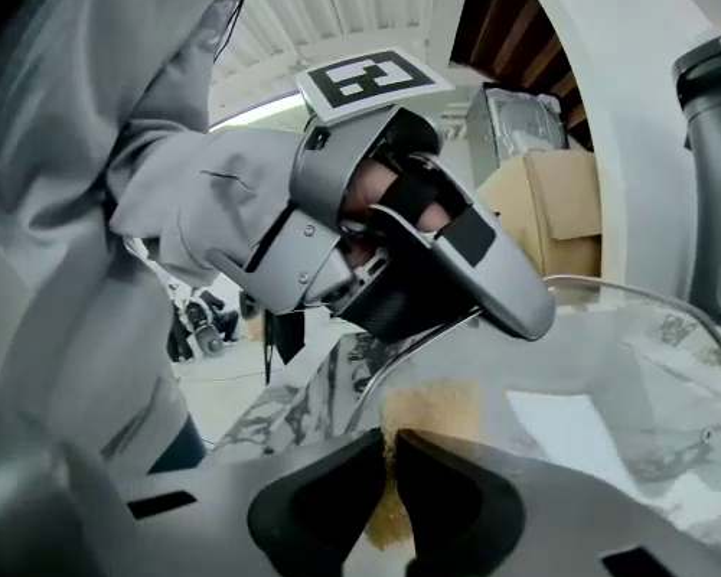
- point (x=205, y=313) to the tan sponge at (x=433, y=413) straight line: 346.1 centimetres
- viewer distance to point (x=293, y=367): 15.8 centimetres
- point (x=476, y=131) rearward offset from the tan sponge at (x=433, y=413): 135.7 centimetres
- real distance point (x=374, y=157) to point (x=476, y=160): 199.3 centimetres
- point (x=293, y=367) ↔ point (x=489, y=206) distance: 97.3 centimetres
- lens-to-point (x=476, y=160) distance: 156.6 centimetres
